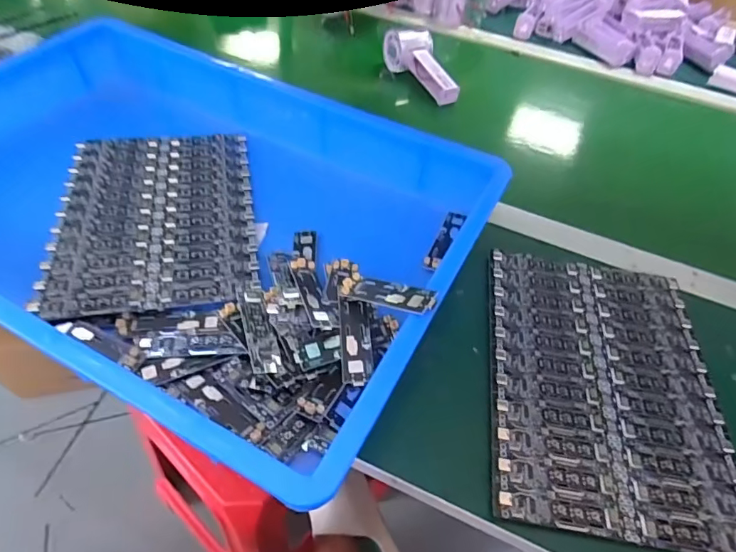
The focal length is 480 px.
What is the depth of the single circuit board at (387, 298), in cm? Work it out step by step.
Edges: (340, 286), (435, 304)
True size ≈ 7.6 cm
Apparent size = √((435 - 340)² + (304 - 286)²) = 97 px
Distance from the camera = focal length × true size / apparent size = 480 × 7.6 / 97 = 37.6 cm
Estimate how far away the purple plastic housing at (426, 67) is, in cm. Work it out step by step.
Edges: (398, 29), (441, 106)
True size ≈ 13.1 cm
Apparent size = √((441 - 398)² + (106 - 29)²) = 88 px
Distance from the camera = focal length × true size / apparent size = 480 × 13.1 / 88 = 71.5 cm
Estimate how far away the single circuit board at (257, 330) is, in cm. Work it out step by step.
Edges: (248, 286), (270, 374)
True size ≈ 7.3 cm
Apparent size = √((270 - 248)² + (374 - 286)²) = 91 px
Distance from the camera = focal length × true size / apparent size = 480 × 7.3 / 91 = 38.5 cm
